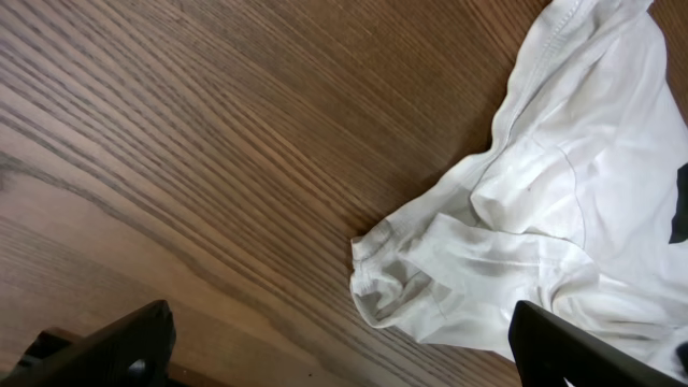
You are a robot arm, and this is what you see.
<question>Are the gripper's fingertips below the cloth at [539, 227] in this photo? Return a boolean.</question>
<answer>true</answer>
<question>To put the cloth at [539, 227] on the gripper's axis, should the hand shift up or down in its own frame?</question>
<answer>down</answer>
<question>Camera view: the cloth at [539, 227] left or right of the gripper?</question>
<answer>right</answer>
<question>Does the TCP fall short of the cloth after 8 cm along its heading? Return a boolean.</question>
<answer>true</answer>
